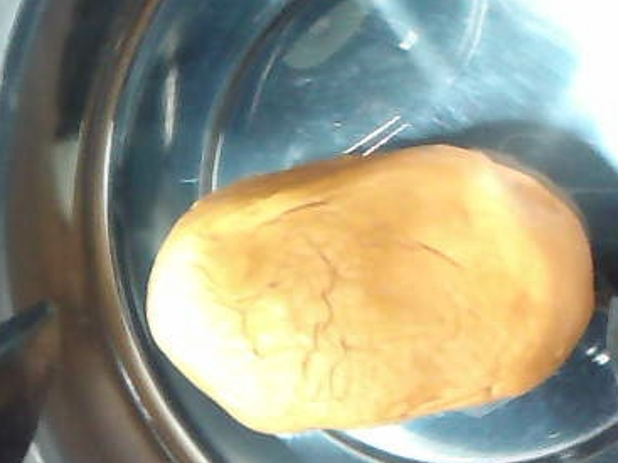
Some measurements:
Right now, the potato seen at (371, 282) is 1 cm from the gripper tips.
